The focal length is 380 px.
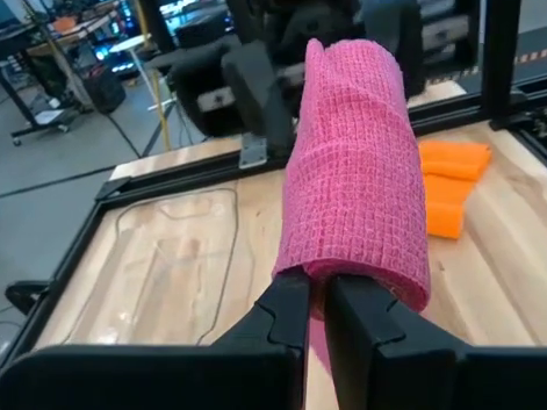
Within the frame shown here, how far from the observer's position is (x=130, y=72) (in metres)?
4.413

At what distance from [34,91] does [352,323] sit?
516.8 cm

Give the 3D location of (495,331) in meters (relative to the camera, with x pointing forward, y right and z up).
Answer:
(0.356, 0.215, -0.123)

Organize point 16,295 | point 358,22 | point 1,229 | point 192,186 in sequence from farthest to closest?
point 1,229, point 192,186, point 16,295, point 358,22

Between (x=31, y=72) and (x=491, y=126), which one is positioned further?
(x=31, y=72)

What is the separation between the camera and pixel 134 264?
0.596 m

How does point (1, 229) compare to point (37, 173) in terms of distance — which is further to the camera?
point (37, 173)

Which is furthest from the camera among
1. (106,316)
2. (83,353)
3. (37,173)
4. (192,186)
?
(37,173)

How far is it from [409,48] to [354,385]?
0.641 feet

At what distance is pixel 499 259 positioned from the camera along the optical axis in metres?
0.416

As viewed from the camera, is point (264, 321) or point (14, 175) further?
point (14, 175)

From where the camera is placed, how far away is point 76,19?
13.096 ft

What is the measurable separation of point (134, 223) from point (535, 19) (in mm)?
3692

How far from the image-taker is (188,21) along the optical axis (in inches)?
40.10

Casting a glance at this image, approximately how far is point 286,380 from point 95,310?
580 millimetres

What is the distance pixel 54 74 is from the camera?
399.9 centimetres

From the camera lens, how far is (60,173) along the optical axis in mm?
3279

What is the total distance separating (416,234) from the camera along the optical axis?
98mm

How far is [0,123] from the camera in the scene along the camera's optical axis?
15.812ft

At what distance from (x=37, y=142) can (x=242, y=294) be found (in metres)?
4.545

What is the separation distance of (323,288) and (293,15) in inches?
7.79

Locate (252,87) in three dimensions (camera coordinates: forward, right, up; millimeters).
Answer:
(214, -12, 66)

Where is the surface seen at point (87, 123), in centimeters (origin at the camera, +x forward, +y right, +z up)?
(416.1, -203.8, 89.1)
